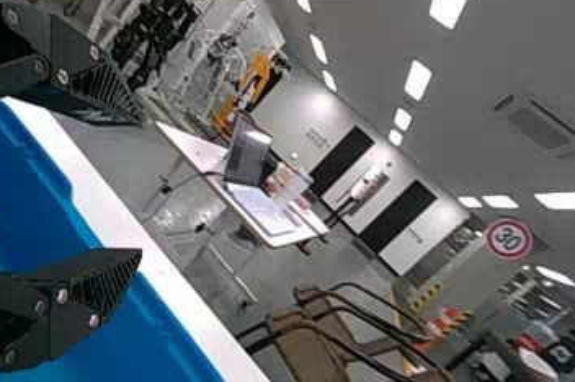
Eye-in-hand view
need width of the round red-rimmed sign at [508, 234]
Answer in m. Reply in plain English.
Around 0.49 meters, I'd say.

